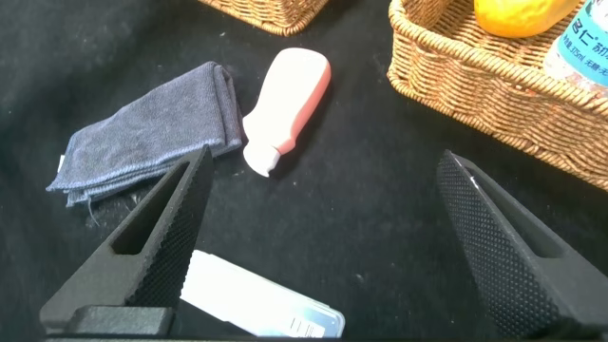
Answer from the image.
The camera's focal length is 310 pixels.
Q1. Give the true size of the pink squeeze tube along its longest axis.
A1. About 11.3 cm

Q2. For the pink squeeze tube, is its width over 7.2 cm? Answer yes or no.
A2. No

